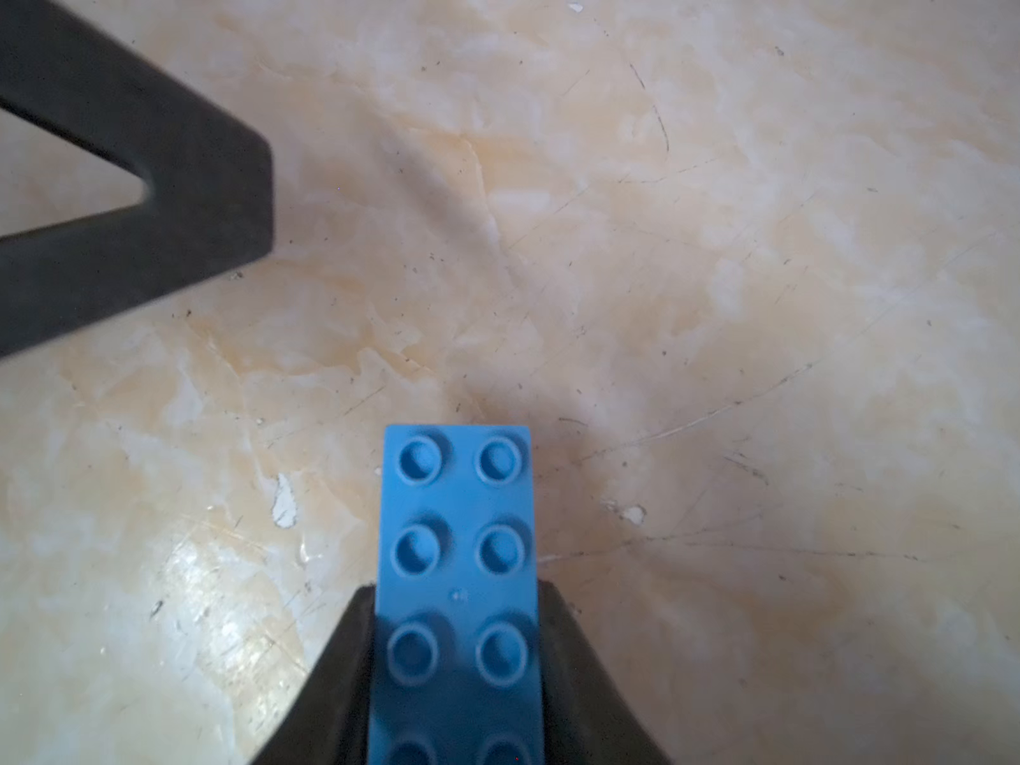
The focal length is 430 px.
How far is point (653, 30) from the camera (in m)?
0.207
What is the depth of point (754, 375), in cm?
16.0
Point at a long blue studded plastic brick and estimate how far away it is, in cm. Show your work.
Pixel: (457, 639)
Edges: (376, 595), (536, 595)
Size in pixels = 536 - 376 = 160 px
Physical size ≈ 3.0 cm
Distance = focal length * physical size / size in pixels = 430 * 3.0 / 160 = 8.1 cm
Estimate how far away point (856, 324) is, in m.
0.166
